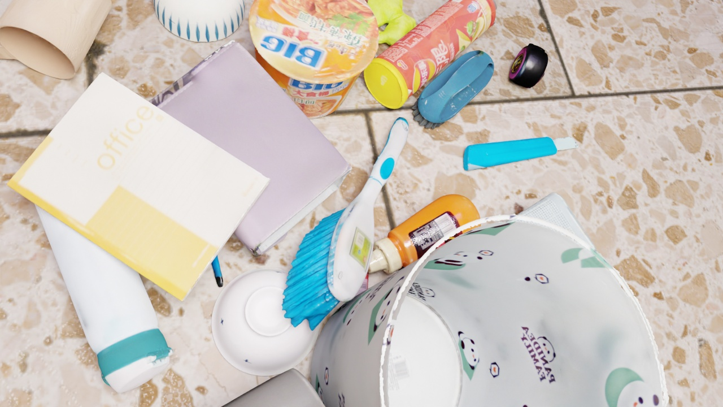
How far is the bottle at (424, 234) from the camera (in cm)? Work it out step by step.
Edge pixels: (369, 268), (471, 201)
Physical size across the view ≈ 14.4 cm
Size in pixels = √((471 − 369)² + (268 − 201)²) = 122 px
Focal length ≈ 520 px
Depth = focal length × physical size ÷ size in pixels = 520 × 14.4 ÷ 122 = 61.4 cm
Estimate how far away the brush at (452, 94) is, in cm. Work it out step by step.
Edge pixels: (416, 121), (488, 54)
Physical size across the view ≈ 13.2 cm
Size in pixels = √((488 − 416)² + (121 − 54)²) = 98 px
Depth = focal length × physical size ÷ size in pixels = 520 × 13.2 ÷ 98 = 70.0 cm
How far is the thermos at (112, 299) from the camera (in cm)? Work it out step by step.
Edge pixels: (48, 213), (120, 393)
Physical size across the view ≈ 19.5 cm
Size in pixels = √((120 − 48)² + (393 − 213)²) = 194 px
Depth = focal length × physical size ÷ size in pixels = 520 × 19.5 ÷ 194 = 52.3 cm
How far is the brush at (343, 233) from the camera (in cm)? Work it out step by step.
Edge pixels: (405, 118), (309, 327)
Physical size across the view ≈ 26.5 cm
Size in pixels = √((405 − 309)² + (327 − 118)²) = 230 px
Depth = focal length × physical size ÷ size in pixels = 520 × 26.5 ÷ 230 = 59.9 cm
